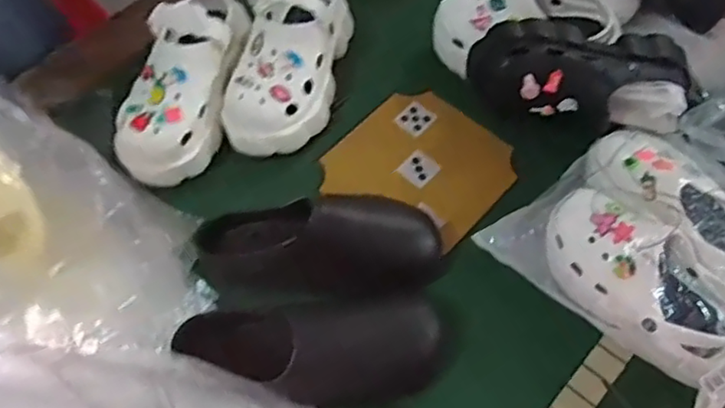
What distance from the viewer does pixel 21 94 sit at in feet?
2.915

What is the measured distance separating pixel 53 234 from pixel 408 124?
43.4 centimetres

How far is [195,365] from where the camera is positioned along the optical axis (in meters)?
0.620

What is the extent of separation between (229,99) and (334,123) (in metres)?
0.140

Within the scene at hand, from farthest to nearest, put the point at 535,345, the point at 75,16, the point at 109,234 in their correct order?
the point at 75,16 > the point at 109,234 > the point at 535,345

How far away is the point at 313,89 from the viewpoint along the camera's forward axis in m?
0.809

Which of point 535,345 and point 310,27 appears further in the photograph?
point 310,27

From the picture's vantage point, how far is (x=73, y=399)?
1.351 feet

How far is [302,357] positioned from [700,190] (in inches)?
18.35

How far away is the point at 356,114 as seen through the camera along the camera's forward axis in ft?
2.857

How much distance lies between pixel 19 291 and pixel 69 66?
33.5cm

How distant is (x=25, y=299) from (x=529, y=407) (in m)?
0.569

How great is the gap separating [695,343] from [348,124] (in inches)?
20.96

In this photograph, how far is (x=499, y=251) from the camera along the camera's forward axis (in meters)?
0.692

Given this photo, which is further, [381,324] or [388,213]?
[388,213]

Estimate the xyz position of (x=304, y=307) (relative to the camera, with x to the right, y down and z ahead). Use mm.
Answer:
(-54, 103, 611)

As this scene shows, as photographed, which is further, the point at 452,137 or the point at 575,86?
the point at 452,137

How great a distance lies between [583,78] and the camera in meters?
0.689

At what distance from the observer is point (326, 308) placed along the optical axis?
2.011 ft

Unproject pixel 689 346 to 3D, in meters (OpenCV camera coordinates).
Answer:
(0.331, 0.144, 0.555)

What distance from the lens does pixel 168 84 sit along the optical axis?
0.798 m

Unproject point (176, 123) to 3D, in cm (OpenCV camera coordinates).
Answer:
(-21.3, -9.4, 77.4)

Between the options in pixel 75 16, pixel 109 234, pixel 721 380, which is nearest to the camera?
pixel 721 380
